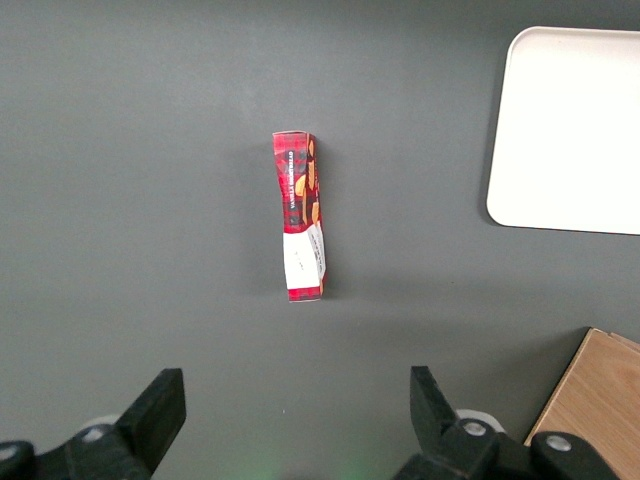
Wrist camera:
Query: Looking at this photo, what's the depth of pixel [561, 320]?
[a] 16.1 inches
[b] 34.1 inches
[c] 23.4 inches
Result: [c]
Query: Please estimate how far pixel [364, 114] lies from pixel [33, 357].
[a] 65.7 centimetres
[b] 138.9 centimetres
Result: [a]
